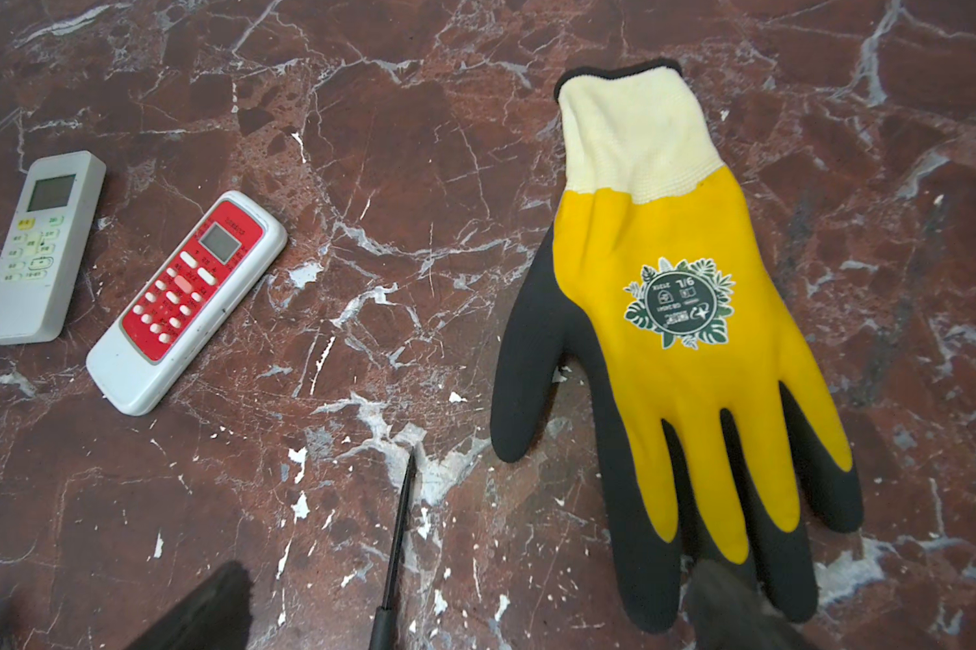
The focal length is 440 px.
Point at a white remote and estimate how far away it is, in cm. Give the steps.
Location: (40, 260)
Edges: (13, 343), (75, 152)
Span in the image = √((75 − 13)² + (343 − 152)²) = 201 px
Actual span ≈ 13.3 cm
Distance = focal length × actual span / span in the image = 440 × 13.3 / 201 = 29.1 cm
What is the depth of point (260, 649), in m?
0.209
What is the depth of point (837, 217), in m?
0.213
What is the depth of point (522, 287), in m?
0.221
